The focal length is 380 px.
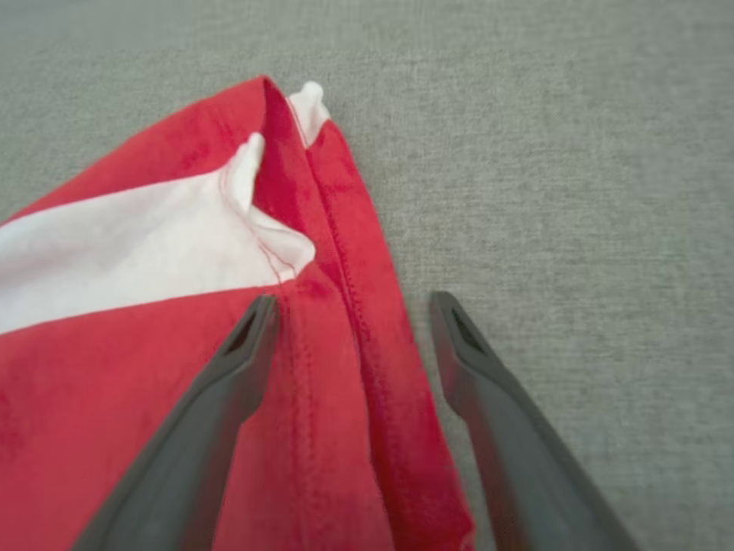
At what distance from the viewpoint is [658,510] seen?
0.090 meters

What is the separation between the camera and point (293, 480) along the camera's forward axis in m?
0.089

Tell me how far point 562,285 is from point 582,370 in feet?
0.074

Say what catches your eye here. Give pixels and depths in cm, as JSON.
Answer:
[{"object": "stitched hem", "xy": [350, 291], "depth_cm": 10.5}]

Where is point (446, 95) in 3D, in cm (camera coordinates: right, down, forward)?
(2.7, -6.1, 13.0)

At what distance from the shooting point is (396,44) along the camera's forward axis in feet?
0.462

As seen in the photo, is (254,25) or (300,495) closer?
(300,495)

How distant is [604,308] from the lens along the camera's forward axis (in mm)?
104

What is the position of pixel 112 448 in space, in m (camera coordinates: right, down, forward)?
(-0.069, 0.047, 0.097)

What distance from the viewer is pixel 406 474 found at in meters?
0.091

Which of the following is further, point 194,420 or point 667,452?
point 667,452

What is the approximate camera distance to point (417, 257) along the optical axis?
0.112 m

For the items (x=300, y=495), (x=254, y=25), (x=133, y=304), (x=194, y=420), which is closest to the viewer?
(x=194, y=420)

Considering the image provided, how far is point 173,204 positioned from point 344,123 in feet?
0.206

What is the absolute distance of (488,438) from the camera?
2.82 inches

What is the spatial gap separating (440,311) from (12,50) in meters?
0.248

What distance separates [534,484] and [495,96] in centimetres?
11.5

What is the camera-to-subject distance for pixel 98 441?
98 millimetres
